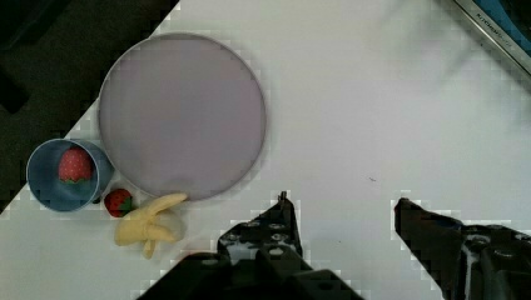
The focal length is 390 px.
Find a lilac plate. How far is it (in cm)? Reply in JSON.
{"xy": [182, 115], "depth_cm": 54.0}
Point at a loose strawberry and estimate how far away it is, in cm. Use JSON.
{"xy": [118, 201], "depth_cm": 53.0}
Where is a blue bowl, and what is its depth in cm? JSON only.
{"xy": [45, 178], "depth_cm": 51.8}
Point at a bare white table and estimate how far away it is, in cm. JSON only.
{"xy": [376, 94], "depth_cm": 55.9}
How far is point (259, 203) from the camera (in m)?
0.55
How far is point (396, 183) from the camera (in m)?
0.56
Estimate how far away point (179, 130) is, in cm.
54.0
